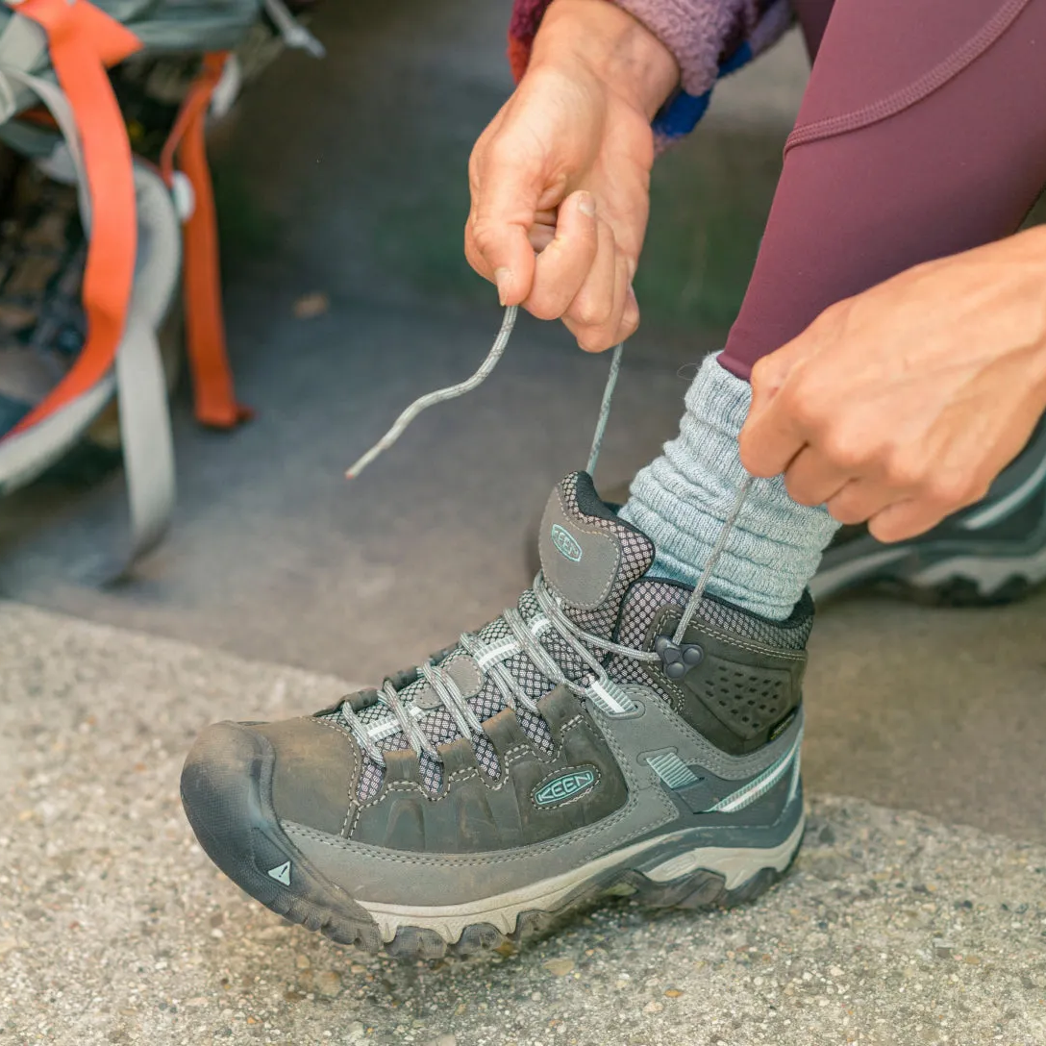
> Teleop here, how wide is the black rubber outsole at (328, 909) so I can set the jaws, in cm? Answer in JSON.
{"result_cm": 9.6}
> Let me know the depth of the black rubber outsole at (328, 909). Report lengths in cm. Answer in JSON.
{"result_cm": 74.7}
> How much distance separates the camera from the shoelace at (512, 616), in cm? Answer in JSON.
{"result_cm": 79.7}
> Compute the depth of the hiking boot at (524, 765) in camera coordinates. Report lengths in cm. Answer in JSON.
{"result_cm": 77.3}
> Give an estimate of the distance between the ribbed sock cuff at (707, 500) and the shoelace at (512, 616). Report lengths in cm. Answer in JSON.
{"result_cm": 10.4}
